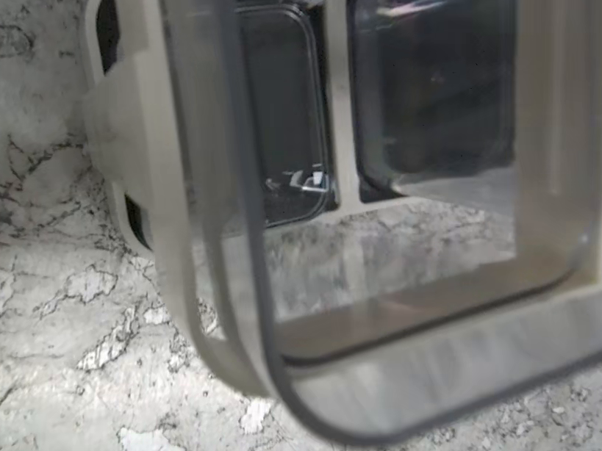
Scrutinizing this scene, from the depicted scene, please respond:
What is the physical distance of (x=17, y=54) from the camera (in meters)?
0.13

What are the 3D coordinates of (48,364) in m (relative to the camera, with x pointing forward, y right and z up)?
(0.148, -0.083, -0.044)

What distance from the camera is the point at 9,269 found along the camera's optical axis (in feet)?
0.45

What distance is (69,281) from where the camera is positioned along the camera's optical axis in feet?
0.48

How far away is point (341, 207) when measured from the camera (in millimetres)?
187

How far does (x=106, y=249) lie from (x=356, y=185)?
9.1cm

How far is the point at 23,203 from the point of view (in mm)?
136

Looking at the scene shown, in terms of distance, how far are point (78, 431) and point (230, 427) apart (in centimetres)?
5.7

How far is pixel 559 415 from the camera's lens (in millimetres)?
272

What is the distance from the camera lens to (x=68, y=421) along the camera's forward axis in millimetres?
155

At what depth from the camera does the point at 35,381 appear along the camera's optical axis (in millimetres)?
147

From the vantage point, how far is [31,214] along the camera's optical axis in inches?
5.44

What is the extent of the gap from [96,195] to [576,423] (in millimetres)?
254

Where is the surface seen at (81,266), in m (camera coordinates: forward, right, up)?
(0.149, -0.071, -0.013)

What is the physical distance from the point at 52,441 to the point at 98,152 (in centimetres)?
9.5

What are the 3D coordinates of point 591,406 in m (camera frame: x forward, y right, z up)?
(0.282, 0.134, -0.083)
